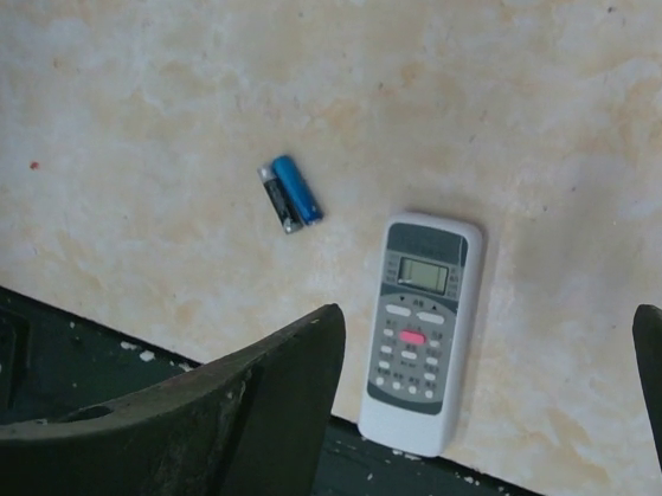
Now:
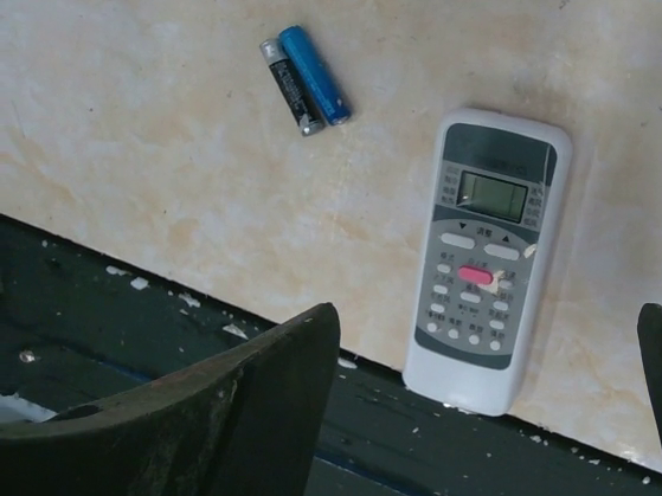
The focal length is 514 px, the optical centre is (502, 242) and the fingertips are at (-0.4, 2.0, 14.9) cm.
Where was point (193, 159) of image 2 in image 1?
[201, 253]
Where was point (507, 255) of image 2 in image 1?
[435, 320]
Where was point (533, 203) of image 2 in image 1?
[453, 279]
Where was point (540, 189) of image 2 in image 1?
[457, 269]
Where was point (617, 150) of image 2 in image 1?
[516, 239]
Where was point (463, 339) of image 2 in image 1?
[404, 390]
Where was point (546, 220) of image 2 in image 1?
[463, 293]
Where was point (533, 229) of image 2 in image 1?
[454, 299]
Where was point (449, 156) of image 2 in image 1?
[391, 246]
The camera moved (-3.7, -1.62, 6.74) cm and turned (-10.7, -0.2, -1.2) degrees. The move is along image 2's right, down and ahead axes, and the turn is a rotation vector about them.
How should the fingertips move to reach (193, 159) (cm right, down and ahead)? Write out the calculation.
Same point in image 1: (201, 253)
Lens distortion: small
Corrected for the turn = (201, 253) rotated by (10.7, 0.2, 1.2) degrees = (200, 150)
Shift in y = 150 − 159 = -9 px, too small to triangulate
Depth ≈ 25.1 cm
Right of the camera ≈ -15.3 cm
Down from the camera ≈ -4.1 cm
Offset = (right, down, depth) − fingertips = (-15.3, -4.1, 25.1) − (-0.4, 2.0, 14.9) = (-14.9, -6.1, 10.2) cm
Is that point where the fingertips would close? no
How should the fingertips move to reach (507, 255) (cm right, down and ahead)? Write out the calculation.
Same point in image 1: (435, 320)
Lens distortion: small
Corrected for the turn = (435, 320) rotated by (10.7, 0.2, 1.2) degrees = (437, 222)
Shift in x = 437 − 507 = -70 px
Pixels from centre = 437 − 502 = -65 px
Depth = (focal length × move right − pixels from centre × move ahead) / shift = (514 × (-3.7) − (-65) × 6.74) / (-70) = (-1901.8 − (-438.1)) / (-70) = -1463.7 / (-70) = 20.9 cm
Right of the camera = (x − centre x) × depth / focal length = (507 − 502) × 20.9 / 514 = 0.2 cm
Down from the camera = (y − centre y) × depth / focal length = (255 − 242) × 20.9 / 514 = 0.5 cm
Offset = (right, down, depth) − fingertips = (0.2, 0.5, 20.9) − (-0.4, 2.0, 14.9) = (0.6, -1.5, 6.0) cm
Is that point where the fingertips would close? no
